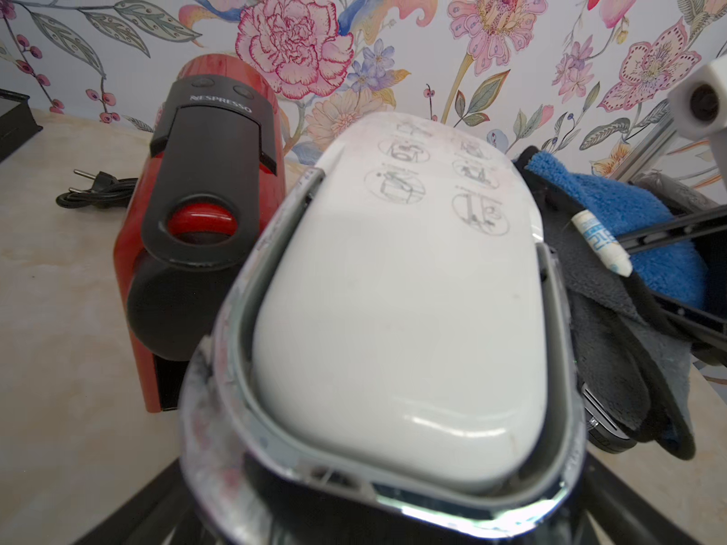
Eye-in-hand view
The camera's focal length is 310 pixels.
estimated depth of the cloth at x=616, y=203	13.9 cm.
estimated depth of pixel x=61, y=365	26.3 cm.
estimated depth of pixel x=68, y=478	22.4 cm.
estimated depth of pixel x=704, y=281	12.5 cm.
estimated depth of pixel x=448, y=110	52.9 cm.
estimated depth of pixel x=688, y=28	47.8 cm.
